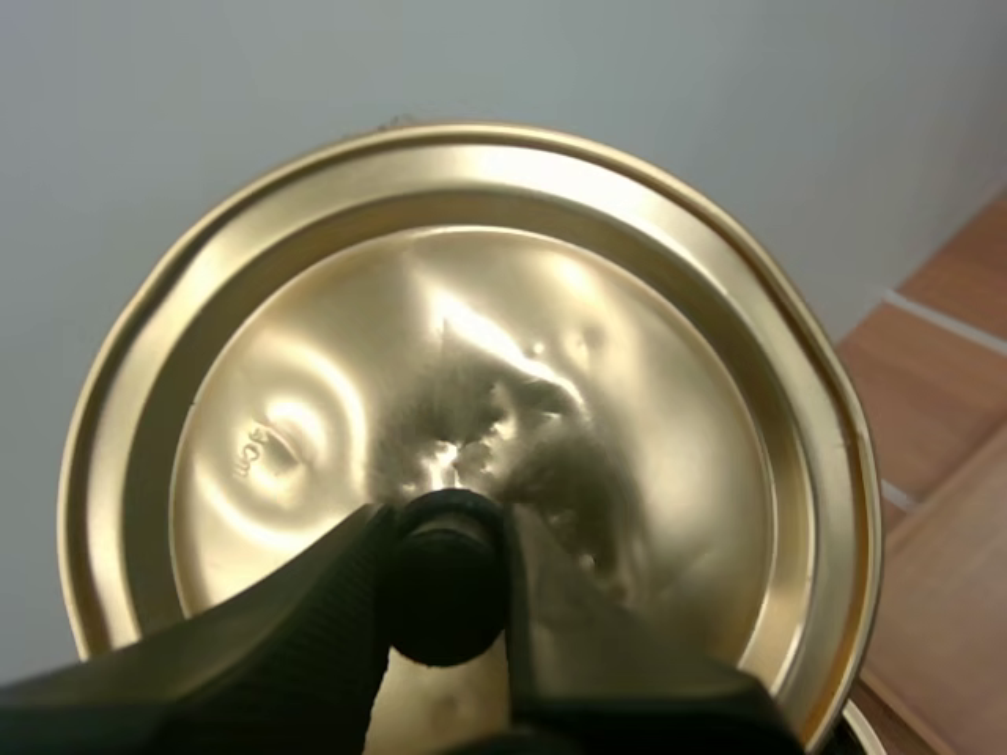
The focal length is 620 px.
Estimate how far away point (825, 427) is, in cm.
12.5
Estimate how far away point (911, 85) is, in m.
0.370
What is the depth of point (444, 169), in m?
0.126
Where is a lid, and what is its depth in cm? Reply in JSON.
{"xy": [505, 313], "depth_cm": 13.5}
